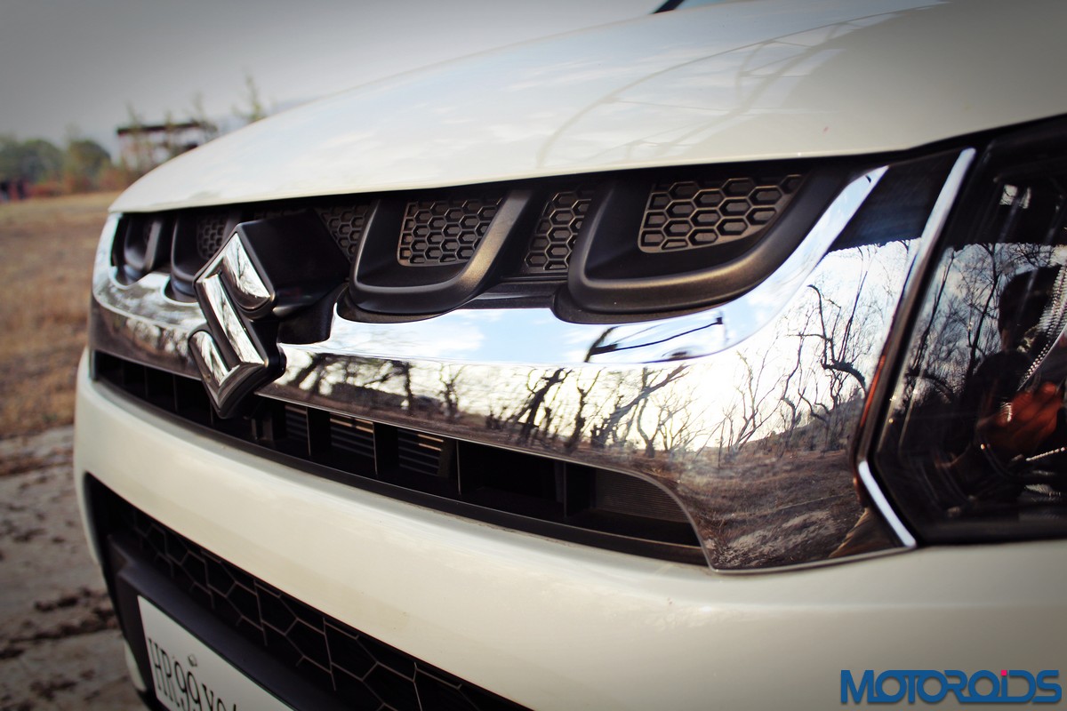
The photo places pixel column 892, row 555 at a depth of 0.58 meters.
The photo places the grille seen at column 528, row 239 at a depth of 0.75 meters.
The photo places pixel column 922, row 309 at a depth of 0.59 meters.
